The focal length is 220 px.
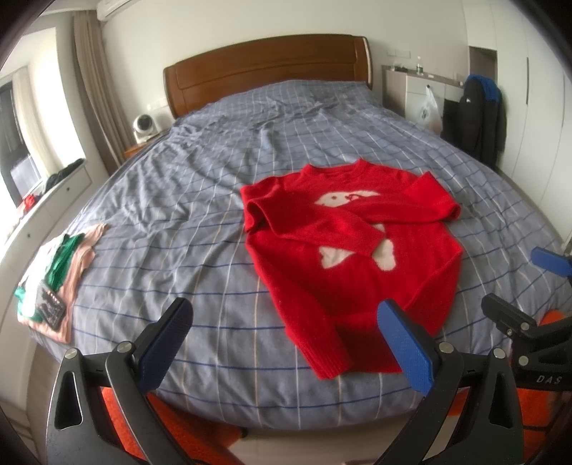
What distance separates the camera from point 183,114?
1.549m

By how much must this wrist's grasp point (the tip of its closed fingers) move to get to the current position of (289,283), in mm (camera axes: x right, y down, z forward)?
(5, 16, 116)

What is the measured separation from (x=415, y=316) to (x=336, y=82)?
1.661 metres

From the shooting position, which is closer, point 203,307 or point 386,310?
point 386,310

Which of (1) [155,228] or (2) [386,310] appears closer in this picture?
(2) [386,310]

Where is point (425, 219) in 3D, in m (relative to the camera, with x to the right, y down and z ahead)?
(0.245, -0.033, 0.328)

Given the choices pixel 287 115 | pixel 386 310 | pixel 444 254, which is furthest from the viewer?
pixel 287 115

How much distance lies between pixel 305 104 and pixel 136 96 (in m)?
1.729

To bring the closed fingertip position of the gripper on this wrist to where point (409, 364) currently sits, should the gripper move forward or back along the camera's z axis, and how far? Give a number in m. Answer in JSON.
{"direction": "back", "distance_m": 0.065}

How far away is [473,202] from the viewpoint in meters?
0.370

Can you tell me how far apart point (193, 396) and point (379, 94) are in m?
2.199

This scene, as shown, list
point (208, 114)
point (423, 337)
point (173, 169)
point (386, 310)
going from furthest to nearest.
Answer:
point (208, 114), point (173, 169), point (386, 310), point (423, 337)

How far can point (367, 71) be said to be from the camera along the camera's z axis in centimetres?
131.8

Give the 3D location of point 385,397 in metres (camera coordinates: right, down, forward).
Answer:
(0.117, 0.184, 0.186)

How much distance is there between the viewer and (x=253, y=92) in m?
1.268

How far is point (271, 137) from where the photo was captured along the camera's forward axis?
2.363 feet

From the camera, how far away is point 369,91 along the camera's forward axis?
1220 mm

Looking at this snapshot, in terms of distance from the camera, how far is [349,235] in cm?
32.3

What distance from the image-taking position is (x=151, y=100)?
1.528 metres

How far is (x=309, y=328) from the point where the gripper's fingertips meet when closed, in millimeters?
95

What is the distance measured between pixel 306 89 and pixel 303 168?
3.467ft

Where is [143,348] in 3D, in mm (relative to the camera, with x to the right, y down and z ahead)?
(-53, 41, 63)

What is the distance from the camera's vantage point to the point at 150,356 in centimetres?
6.2

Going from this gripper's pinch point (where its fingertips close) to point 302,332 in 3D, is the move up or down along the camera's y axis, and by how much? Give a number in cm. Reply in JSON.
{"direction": "down", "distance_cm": 5.8}

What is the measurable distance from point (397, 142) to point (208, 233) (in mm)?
624

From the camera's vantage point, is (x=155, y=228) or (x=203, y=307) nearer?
(x=203, y=307)

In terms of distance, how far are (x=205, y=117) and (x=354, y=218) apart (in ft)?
4.406
